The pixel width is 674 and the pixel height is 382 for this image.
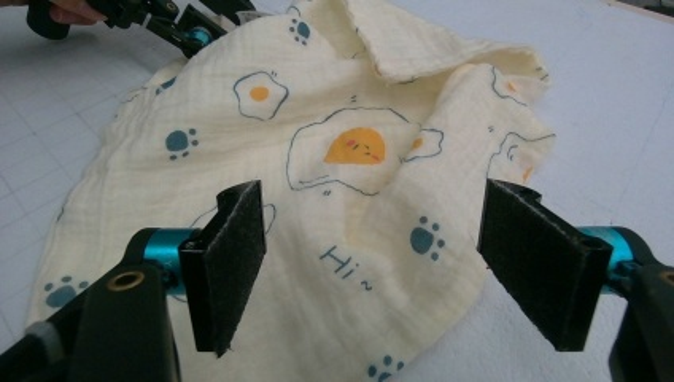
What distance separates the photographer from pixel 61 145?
198 millimetres

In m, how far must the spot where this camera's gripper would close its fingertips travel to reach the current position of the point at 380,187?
0.069

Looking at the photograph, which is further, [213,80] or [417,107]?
[417,107]

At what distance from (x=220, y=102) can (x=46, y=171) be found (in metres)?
0.102

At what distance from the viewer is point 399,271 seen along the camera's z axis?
0.153m

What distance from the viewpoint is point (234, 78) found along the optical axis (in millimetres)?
192

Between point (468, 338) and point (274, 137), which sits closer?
point (468, 338)

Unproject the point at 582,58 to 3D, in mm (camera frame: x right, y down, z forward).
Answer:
(190, -102, 264)

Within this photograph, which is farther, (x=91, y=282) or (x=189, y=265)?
(x=91, y=282)

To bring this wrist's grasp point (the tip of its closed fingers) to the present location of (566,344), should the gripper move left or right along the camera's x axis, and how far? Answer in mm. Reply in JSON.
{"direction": "right", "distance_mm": 38}

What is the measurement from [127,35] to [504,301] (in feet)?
1.048

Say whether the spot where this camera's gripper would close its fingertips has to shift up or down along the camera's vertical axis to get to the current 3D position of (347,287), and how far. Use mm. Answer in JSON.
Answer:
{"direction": "down", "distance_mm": 35}

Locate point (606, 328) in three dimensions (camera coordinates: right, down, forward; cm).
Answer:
(11.0, 5.6, 14.0)

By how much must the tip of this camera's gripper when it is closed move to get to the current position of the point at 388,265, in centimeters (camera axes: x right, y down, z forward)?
(1.4, 2.7, 4.3)

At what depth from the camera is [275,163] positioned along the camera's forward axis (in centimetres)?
19.0

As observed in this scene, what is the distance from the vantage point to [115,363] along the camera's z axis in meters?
0.045

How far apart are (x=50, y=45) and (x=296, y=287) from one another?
27.9 cm

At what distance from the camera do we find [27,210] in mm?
170

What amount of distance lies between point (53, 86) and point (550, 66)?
353 millimetres

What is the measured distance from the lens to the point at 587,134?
211 millimetres

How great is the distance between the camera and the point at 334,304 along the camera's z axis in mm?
144

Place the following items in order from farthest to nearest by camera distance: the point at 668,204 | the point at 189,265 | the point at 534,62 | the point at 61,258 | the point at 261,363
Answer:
the point at 534,62 → the point at 668,204 → the point at 61,258 → the point at 261,363 → the point at 189,265

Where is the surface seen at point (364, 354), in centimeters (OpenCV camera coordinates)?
(1.1, 6.3, 13.2)

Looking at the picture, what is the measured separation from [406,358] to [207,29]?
0.725 feet

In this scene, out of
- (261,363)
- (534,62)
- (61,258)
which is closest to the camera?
(261,363)

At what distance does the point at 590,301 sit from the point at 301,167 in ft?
0.470

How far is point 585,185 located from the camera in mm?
186
